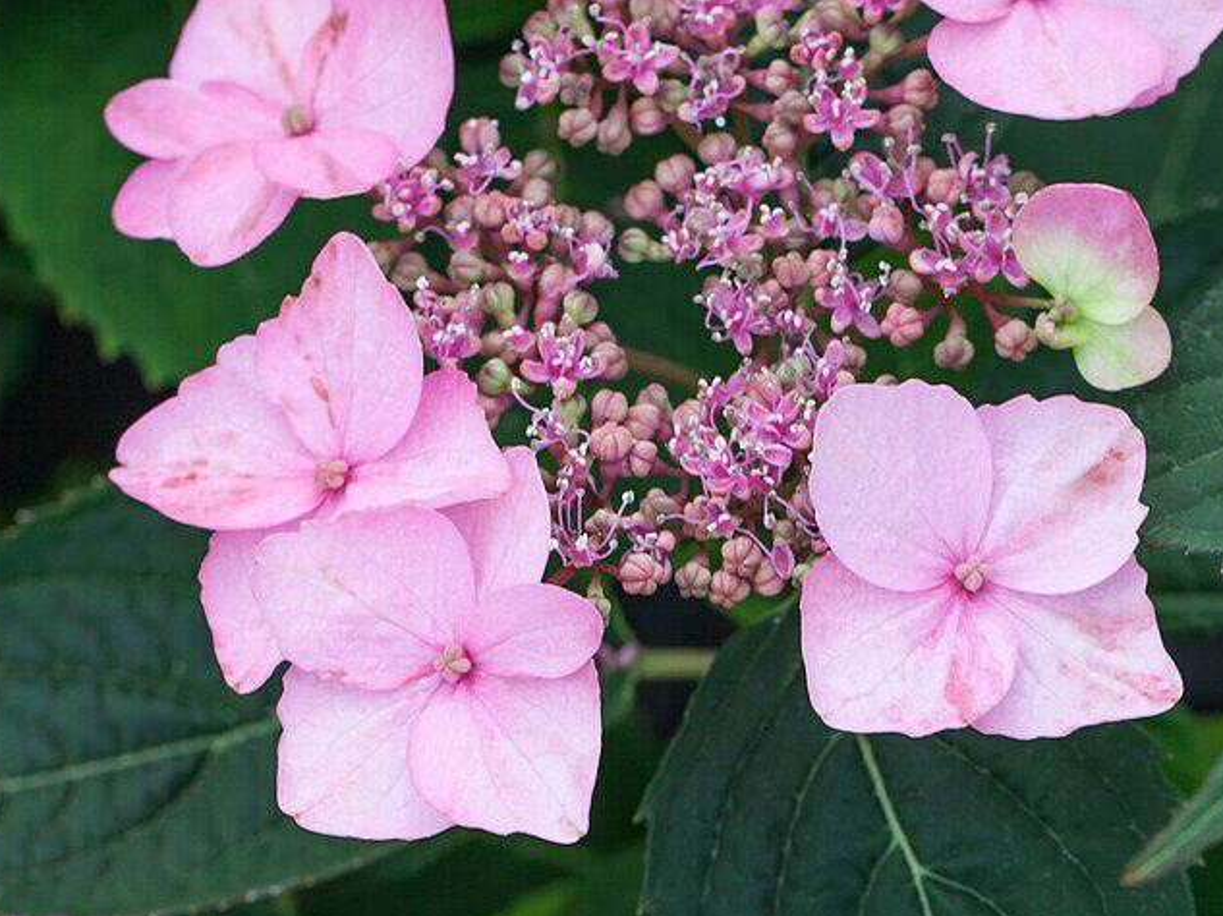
Question: Estimate depth: the pink petal at <1050, 57>.
Answer: about 0.302m

Question: Checking: how far is the pink sterile floret at <308, 435> from the pink petal at <1050, 57>?
Answer: about 0.087m

Question: What's the range from the camera to the pink sterile floret at <308, 435>?
Answer: about 0.295m

